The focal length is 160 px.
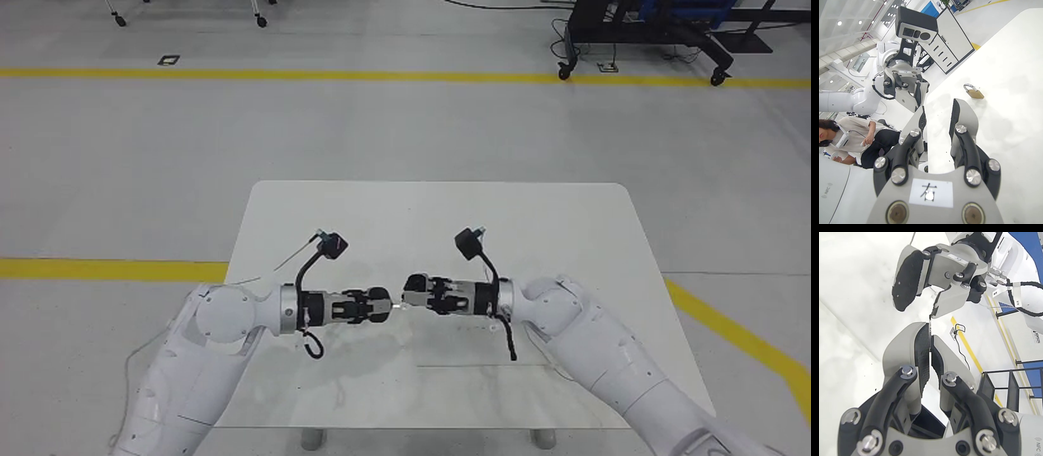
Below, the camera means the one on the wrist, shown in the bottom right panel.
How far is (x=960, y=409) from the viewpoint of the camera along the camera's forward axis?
8.0 cm

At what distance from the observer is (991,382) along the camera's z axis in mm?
2355

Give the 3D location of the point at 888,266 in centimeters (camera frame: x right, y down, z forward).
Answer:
(-8.9, -16.5, 33.1)

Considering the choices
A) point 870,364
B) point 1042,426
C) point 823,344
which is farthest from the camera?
point 1042,426

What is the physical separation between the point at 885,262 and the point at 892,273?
0.084 feet

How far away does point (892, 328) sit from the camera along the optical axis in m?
0.320

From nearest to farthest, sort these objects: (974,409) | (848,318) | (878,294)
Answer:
1. (974,409)
2. (848,318)
3. (878,294)

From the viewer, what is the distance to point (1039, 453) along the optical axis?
305 millimetres

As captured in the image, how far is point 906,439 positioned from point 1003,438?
42 millimetres

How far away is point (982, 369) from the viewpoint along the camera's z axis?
7.710 feet

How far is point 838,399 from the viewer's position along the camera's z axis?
0.736 ft

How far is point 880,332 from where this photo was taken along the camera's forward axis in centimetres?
29.5

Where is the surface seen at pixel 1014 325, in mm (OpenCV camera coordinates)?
(1739, -394, 3251)

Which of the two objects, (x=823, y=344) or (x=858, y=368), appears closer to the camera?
(x=823, y=344)

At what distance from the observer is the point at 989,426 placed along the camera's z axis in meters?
0.065

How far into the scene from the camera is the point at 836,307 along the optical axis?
235 mm

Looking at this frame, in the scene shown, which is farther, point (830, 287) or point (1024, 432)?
point (1024, 432)

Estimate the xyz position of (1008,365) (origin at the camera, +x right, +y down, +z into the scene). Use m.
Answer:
(1.758, 0.479, 3.611)

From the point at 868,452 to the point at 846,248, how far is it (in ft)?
1.009

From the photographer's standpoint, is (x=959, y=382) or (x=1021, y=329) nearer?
(x=959, y=382)

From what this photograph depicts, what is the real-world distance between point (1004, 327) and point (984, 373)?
5.198ft

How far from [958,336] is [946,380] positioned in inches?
73.88

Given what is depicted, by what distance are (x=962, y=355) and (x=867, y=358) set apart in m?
1.758
